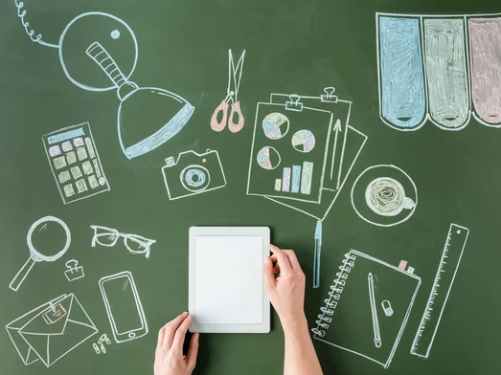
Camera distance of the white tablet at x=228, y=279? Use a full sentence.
The camera sees the white tablet at x=228, y=279 at a depth of 1.083 meters.

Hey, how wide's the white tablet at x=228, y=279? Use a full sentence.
For the white tablet at x=228, y=279, the width is 0.168 meters.

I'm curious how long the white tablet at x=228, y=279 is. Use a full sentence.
The actual length of the white tablet at x=228, y=279 is close to 0.240 meters.

